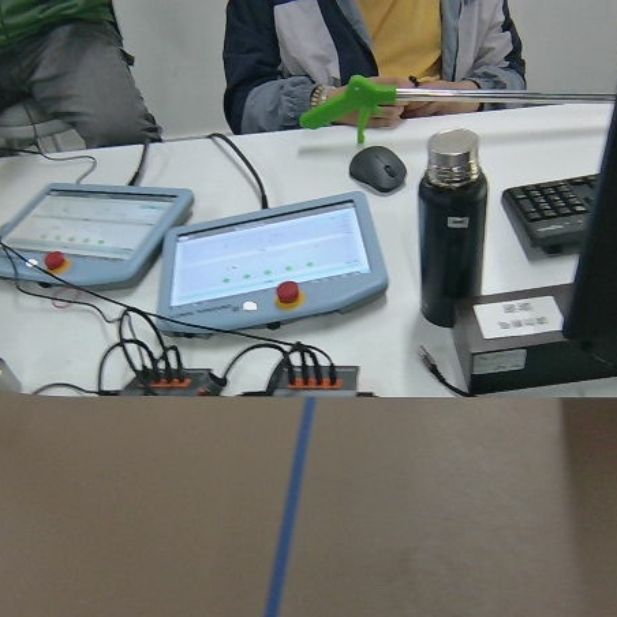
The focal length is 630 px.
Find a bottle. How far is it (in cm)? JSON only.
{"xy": [453, 187], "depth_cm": 58.8}
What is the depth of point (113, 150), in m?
1.066
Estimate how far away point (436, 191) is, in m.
0.598
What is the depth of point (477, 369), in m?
0.608
